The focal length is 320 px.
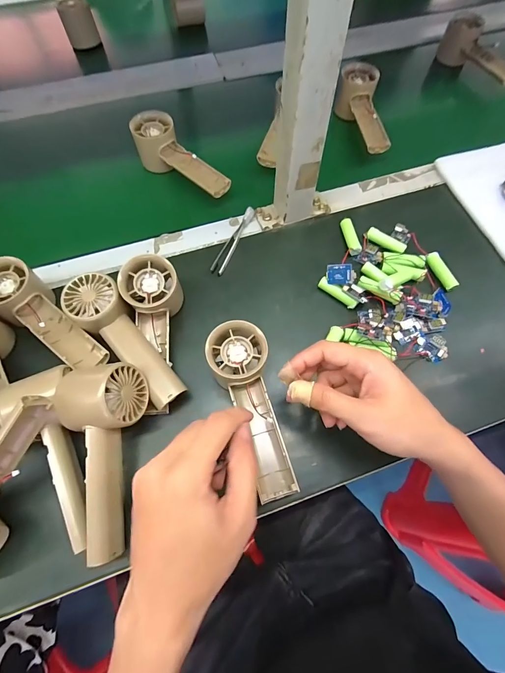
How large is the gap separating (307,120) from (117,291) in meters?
0.245

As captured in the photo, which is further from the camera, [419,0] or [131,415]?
[419,0]

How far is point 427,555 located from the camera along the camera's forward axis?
82.5 centimetres

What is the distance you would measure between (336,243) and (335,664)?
474mm

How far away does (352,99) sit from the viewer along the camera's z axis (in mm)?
492

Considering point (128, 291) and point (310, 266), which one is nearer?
point (128, 291)

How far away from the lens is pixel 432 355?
347 mm

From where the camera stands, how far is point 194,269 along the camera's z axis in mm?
395

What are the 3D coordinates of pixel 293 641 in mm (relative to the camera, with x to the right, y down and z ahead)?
(46, 343, 363)

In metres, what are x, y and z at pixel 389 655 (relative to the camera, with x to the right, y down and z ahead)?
(0.145, 0.336, 0.340)

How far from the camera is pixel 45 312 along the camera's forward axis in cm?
34.4

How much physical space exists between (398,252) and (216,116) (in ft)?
2.938

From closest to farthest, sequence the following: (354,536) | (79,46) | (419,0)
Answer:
1. (354,536)
2. (79,46)
3. (419,0)

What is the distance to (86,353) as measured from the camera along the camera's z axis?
32.7 centimetres

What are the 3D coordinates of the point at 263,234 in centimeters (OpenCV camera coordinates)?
(1.4, -13.1, 41.3)

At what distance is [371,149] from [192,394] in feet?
1.375

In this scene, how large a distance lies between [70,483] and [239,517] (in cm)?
16.7

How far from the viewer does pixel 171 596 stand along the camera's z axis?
17.5 cm

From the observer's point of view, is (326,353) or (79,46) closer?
(326,353)

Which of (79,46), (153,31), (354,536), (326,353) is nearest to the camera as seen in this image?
(326,353)

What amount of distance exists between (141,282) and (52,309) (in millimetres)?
105

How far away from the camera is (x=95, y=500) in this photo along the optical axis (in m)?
0.262

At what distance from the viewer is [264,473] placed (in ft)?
0.924
